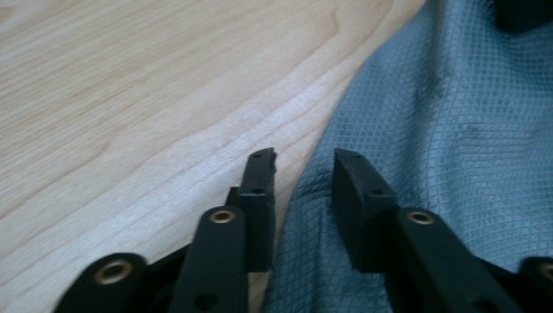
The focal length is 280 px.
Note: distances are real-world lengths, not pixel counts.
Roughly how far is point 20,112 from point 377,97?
0.493ft

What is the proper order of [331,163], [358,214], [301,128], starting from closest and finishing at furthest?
[358,214] < [331,163] < [301,128]

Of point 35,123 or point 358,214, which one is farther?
point 35,123

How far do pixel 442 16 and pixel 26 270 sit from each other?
19.7cm

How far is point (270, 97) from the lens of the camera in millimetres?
131

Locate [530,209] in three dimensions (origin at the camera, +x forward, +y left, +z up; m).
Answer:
(0.101, -0.091, -0.019)

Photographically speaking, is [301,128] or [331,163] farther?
[301,128]

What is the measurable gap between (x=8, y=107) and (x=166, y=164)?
2.84 inches

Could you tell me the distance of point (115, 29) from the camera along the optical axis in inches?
5.48

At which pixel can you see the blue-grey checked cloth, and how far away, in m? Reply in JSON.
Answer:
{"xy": [444, 150], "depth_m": 0.100}

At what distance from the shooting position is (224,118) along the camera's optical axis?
0.125 m

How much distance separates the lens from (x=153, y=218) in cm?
10.5

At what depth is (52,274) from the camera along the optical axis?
0.095 m

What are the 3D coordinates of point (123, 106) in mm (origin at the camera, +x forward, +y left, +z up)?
(122, 67, 22)

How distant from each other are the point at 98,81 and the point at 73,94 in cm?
1.1

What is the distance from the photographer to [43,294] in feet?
0.302

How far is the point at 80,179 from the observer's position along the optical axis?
10.8cm

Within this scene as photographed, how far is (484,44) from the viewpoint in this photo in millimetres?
137
